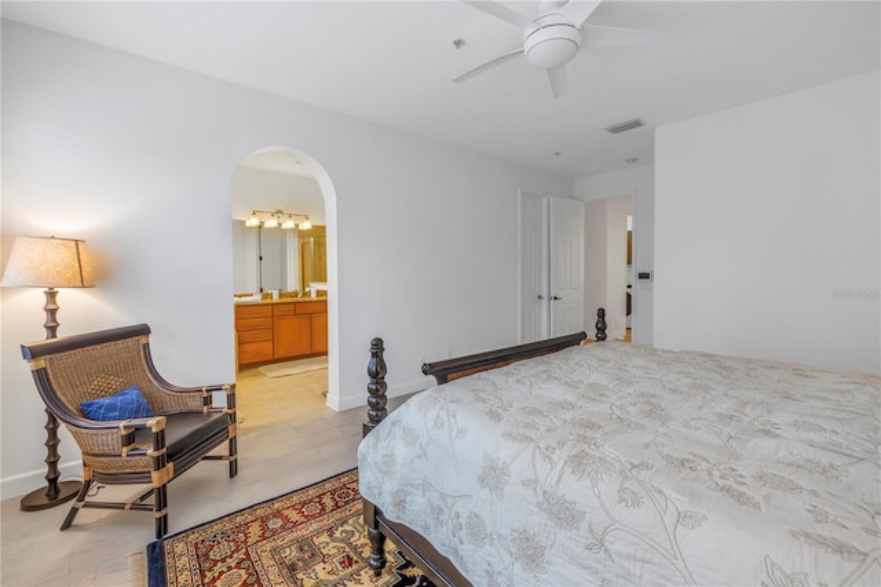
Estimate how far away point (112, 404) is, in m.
2.035
